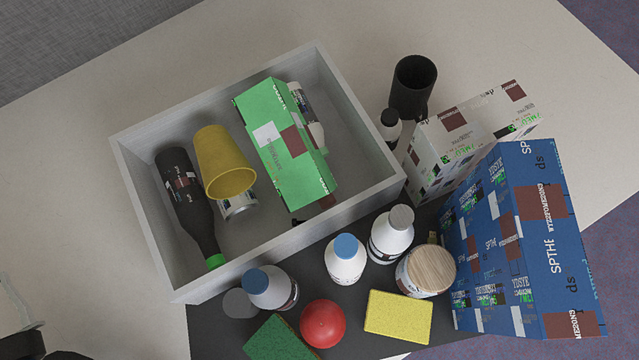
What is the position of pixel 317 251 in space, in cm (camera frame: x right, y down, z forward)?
(-0.4, 12.6, 70.6)

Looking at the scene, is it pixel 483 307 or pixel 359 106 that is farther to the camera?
pixel 359 106

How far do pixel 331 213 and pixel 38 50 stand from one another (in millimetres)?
678

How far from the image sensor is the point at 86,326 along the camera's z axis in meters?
0.688

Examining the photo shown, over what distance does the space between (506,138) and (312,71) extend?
38.6 cm

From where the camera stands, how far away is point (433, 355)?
127.9 centimetres

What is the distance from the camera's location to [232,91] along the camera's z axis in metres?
0.703

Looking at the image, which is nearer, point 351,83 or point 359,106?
point 359,106

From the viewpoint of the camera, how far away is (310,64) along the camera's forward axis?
749 mm

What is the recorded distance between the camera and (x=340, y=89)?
0.689 meters

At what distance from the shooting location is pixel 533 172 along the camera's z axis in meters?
0.417

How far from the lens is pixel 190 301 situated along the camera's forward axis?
636mm

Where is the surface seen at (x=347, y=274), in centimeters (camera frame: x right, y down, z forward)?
(3.9, 13.0, 54.6)

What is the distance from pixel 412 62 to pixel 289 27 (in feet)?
0.998

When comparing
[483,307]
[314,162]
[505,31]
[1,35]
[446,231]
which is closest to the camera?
[483,307]

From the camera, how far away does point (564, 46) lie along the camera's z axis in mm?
814

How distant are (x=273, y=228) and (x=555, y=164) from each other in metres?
0.461
